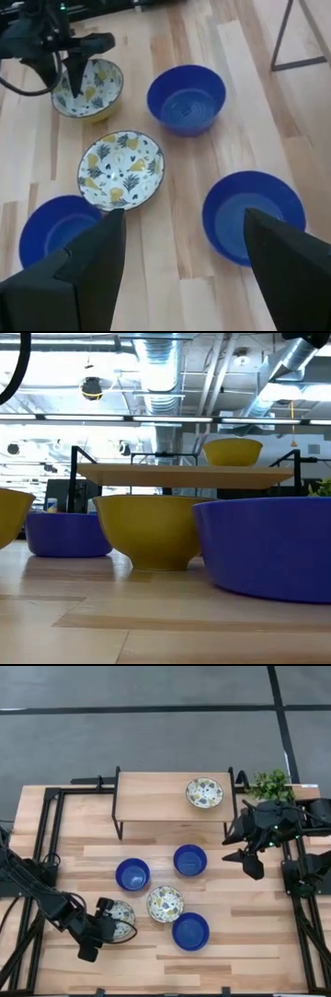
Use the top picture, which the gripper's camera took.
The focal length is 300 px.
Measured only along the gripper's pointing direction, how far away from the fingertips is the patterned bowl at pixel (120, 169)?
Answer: Around 31.5 cm to go.
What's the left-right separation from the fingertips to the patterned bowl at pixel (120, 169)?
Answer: It's 6.4 cm to the left.
